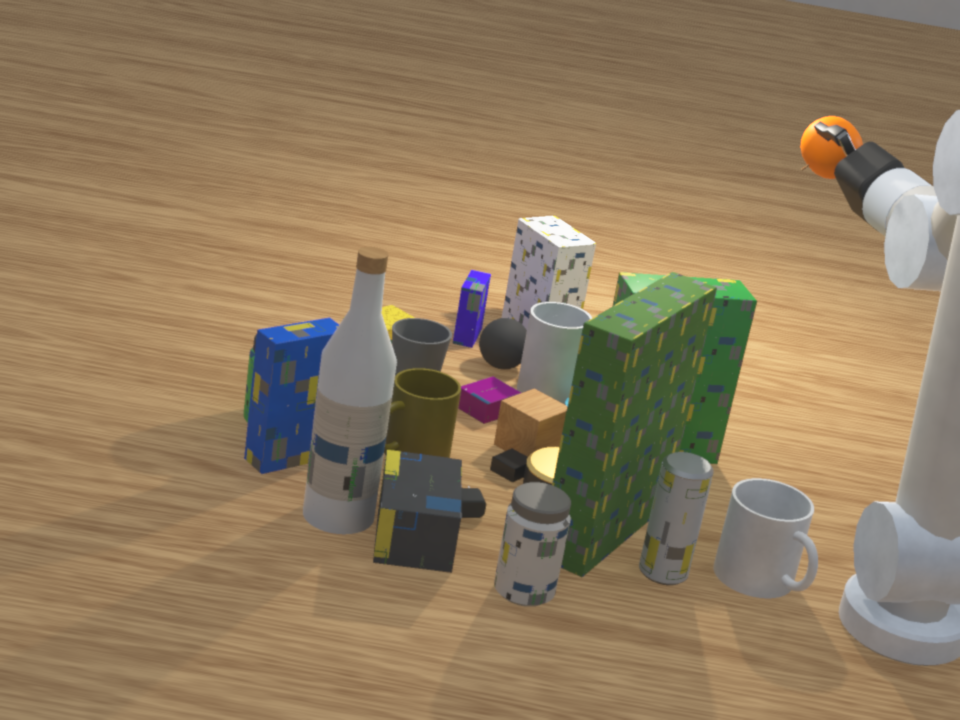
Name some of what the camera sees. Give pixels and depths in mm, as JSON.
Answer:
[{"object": "box", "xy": [419, 511], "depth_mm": 1615}, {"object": "cube", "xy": [529, 422], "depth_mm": 1859}]

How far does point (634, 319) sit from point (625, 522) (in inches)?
9.73

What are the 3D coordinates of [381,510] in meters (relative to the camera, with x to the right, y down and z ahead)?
(-0.098, 0.150, 1.611)

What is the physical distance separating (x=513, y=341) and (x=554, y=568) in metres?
0.518

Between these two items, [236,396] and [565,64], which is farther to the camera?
[565,64]

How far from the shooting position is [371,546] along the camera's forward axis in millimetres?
1666

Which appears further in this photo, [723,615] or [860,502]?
[860,502]

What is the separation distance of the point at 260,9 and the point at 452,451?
197.8cm

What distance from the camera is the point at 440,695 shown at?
57.44 inches

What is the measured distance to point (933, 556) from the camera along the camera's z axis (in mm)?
1585

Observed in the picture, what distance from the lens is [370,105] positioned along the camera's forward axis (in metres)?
3.060

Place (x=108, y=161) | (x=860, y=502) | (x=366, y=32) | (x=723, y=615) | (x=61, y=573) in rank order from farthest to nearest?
(x=366, y=32) → (x=108, y=161) → (x=860, y=502) → (x=723, y=615) → (x=61, y=573)

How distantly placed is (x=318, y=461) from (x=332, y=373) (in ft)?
0.338

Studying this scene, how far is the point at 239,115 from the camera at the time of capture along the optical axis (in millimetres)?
2885

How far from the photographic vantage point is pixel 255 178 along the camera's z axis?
2604 millimetres

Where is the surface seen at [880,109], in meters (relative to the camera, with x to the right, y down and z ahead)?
(0.896, -0.560, 3.620)

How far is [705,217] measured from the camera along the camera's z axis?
9.077ft

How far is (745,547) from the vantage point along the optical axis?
167.4cm
